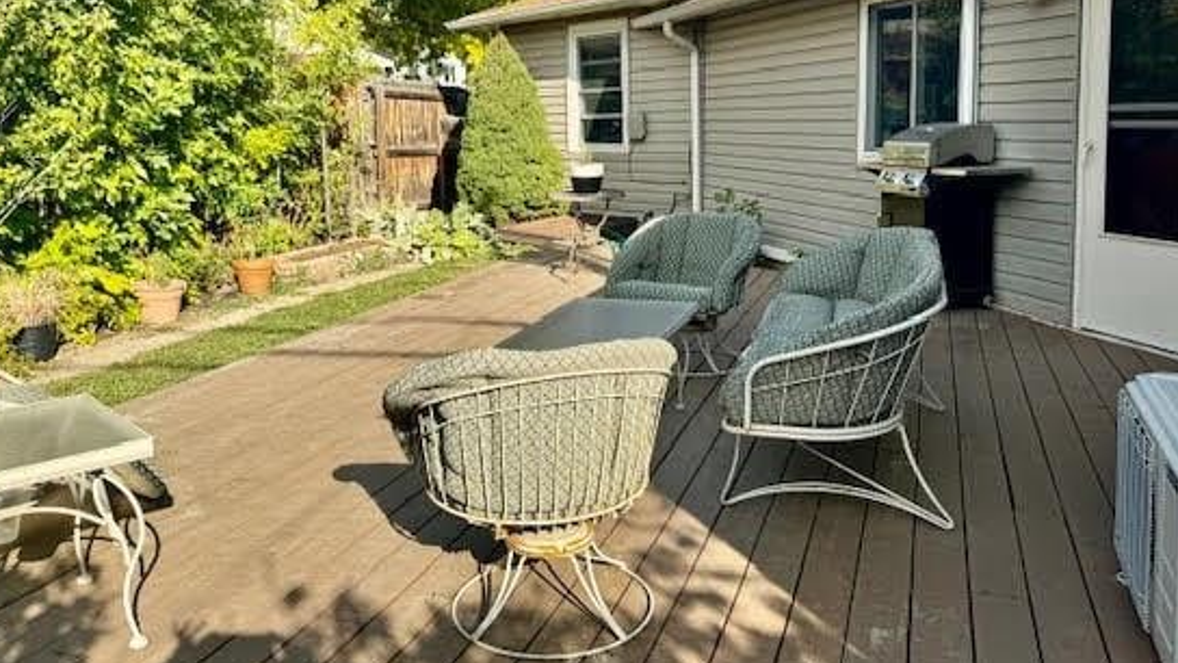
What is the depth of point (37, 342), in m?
5.328
